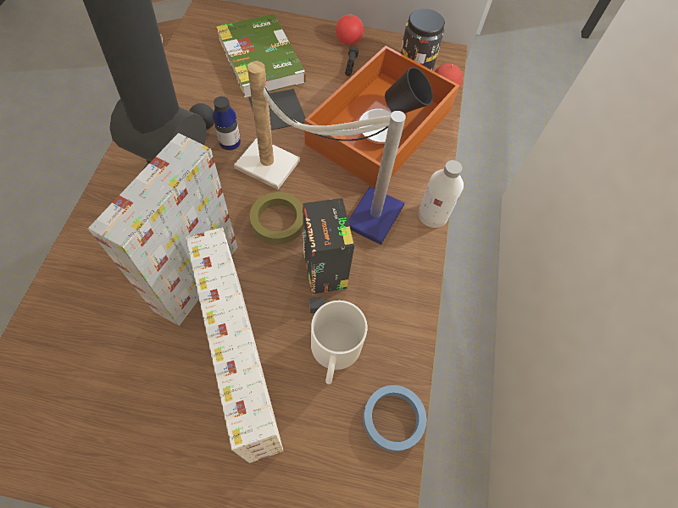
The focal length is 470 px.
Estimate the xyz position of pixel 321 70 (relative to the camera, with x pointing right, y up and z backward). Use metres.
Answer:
(-0.042, 0.447, -1.152)

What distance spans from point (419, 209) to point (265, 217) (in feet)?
1.02

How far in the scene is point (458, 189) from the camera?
33.84 inches

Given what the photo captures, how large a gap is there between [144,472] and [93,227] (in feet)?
1.28

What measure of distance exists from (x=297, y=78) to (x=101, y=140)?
103.0 cm

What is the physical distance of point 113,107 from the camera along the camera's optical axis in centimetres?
184.8

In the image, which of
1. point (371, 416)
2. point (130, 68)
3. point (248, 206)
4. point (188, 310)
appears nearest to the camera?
point (130, 68)

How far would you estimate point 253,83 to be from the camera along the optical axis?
0.80m

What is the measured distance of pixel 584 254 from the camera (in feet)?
3.34

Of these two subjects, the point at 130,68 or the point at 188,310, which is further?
the point at 188,310

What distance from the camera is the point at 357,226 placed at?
0.93m

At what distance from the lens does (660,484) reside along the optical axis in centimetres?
65.6

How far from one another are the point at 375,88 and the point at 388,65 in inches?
2.44

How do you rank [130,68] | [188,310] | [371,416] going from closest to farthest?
1. [130,68]
2. [371,416]
3. [188,310]

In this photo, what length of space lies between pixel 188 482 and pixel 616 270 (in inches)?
32.46

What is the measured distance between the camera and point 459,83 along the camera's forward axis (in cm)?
109.6

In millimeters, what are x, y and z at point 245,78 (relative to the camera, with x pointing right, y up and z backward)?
(-214, 401, -1079)

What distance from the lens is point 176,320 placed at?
2.656ft

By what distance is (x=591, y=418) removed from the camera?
2.817 feet

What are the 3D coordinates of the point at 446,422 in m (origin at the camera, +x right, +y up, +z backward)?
(0.309, -0.485, -1.363)

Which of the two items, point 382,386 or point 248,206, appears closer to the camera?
point 382,386

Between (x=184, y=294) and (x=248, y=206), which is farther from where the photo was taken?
(x=248, y=206)

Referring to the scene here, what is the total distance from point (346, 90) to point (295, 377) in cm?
62.6
